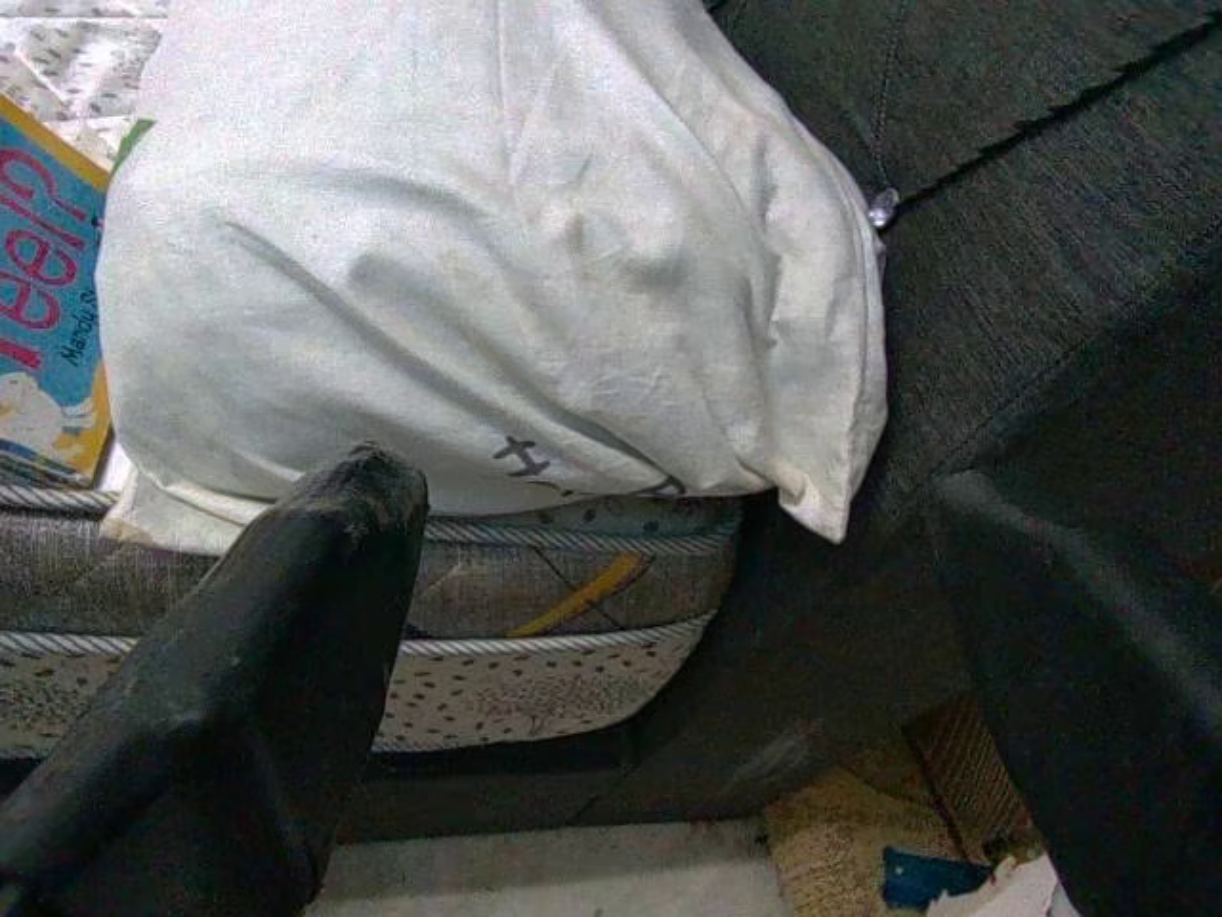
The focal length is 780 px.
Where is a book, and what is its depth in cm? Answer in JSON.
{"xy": [62, 434], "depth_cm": 31.6}
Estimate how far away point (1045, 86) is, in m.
0.285
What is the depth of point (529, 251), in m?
0.268
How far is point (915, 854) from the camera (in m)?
0.733
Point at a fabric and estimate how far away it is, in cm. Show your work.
Pixel: (558, 262)
Opposite edges: (98, 278), (875, 261)
Apparent span = √((875 - 98)² + (278 - 261)²) = 777 px
Physical span ≈ 29.5 cm
Depth = focal length · physical span / apparent span = 780 · 29.5 / 777 = 29.6 cm
